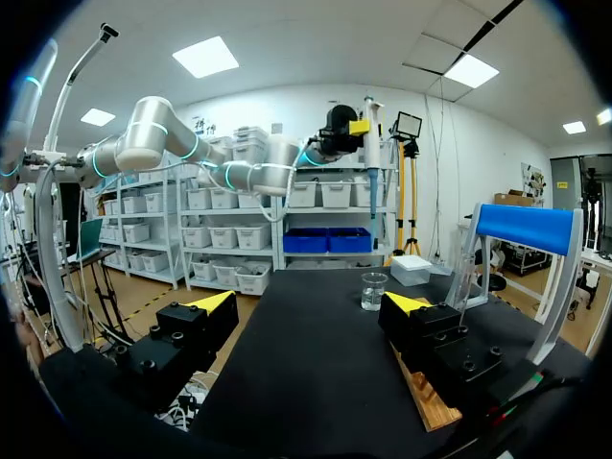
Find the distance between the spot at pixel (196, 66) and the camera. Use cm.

Its depth is about 145.5 cm.

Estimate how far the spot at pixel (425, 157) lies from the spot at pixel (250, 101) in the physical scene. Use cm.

~246.2 cm

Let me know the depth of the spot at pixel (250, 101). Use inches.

Somewhere near 89.7 in.

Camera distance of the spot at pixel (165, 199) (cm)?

About 196.3 cm from the camera.

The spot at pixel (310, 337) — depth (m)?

Estimated at 0.371 m.

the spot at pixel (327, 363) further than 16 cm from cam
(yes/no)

Yes.

